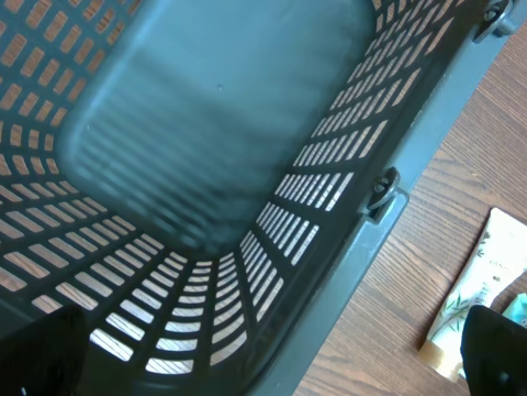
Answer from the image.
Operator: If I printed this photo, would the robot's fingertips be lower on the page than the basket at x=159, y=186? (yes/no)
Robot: yes
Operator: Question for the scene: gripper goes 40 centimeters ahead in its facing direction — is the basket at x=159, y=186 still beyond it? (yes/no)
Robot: no
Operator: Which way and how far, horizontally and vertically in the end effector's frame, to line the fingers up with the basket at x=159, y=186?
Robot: 12.5 centimeters to the left and 9.3 centimeters down
